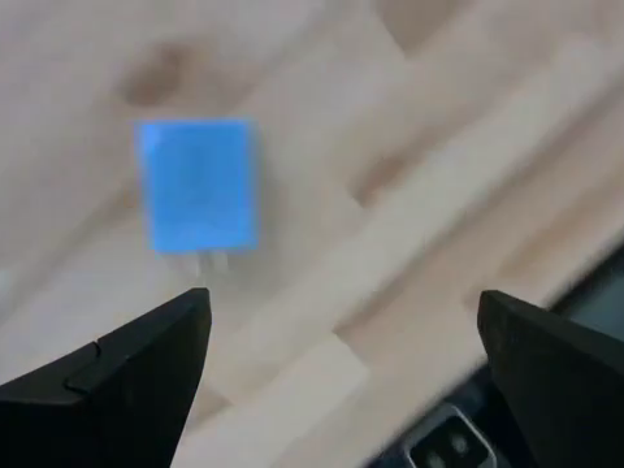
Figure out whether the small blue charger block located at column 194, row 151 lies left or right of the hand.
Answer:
Left
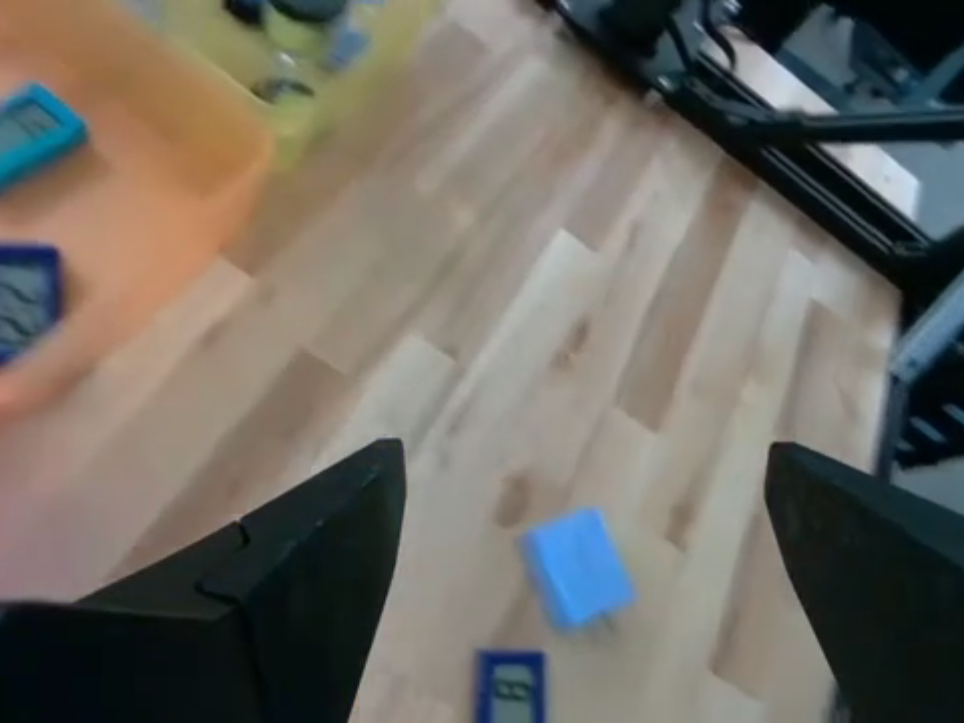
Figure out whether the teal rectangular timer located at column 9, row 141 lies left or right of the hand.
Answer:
Left
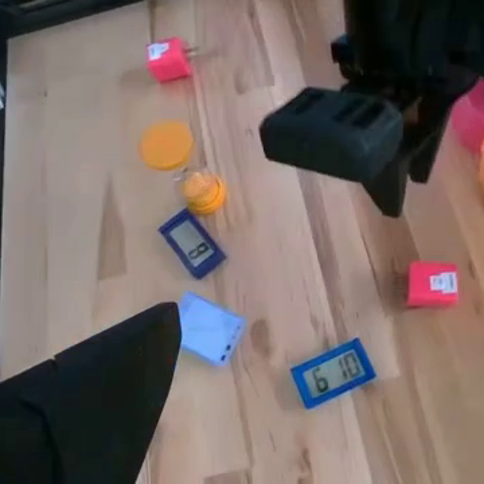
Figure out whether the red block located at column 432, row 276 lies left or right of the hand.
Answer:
Right
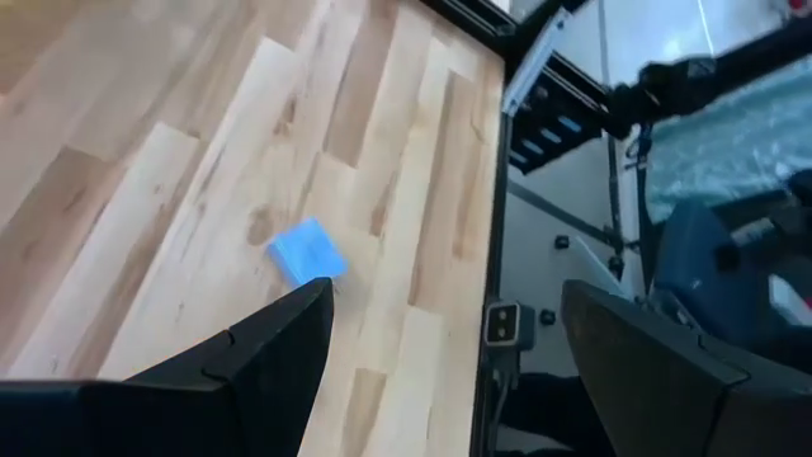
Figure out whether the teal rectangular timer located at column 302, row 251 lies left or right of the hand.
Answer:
Left
